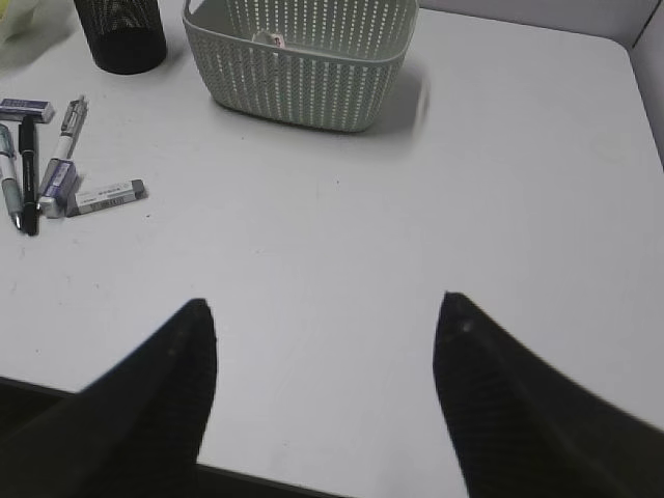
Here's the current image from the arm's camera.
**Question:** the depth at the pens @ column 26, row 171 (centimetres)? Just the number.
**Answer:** 44.0

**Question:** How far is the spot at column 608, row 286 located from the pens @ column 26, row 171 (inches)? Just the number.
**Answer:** 19.5

